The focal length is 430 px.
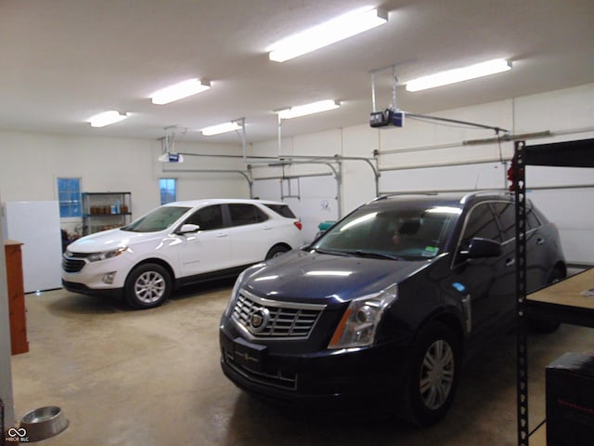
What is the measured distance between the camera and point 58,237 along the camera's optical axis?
7438 mm

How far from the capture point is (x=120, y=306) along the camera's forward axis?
6234 mm

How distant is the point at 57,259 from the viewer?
744 cm

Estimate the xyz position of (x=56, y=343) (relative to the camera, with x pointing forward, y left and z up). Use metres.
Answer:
(4.70, 2.62, -1.31)

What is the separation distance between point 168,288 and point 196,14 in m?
3.99

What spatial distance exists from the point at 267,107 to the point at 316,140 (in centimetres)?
326

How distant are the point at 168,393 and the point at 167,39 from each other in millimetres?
3105

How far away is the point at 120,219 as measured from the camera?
9.95 metres

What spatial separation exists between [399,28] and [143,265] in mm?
4412

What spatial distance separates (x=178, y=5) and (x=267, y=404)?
2.93 m

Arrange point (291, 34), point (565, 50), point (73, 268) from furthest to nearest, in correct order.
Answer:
point (73, 268) > point (565, 50) > point (291, 34)

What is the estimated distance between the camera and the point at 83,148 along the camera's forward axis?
945cm

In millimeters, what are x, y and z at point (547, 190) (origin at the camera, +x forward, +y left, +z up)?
(6641, -3855, 508)

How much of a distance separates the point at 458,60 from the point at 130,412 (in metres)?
4.74

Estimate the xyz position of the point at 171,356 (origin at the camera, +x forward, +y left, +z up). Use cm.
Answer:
(422, 123, -131)

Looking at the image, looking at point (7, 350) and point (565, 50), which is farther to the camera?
point (565, 50)

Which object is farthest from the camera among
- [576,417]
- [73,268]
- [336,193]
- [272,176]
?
[272,176]

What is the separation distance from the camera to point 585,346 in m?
4.10

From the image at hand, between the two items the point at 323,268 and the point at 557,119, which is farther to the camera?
the point at 557,119

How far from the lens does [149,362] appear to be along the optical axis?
4.07 m

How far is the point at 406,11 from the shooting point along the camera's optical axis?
352 centimetres

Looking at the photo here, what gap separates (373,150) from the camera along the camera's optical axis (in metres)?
8.98

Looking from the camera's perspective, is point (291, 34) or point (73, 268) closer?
point (291, 34)
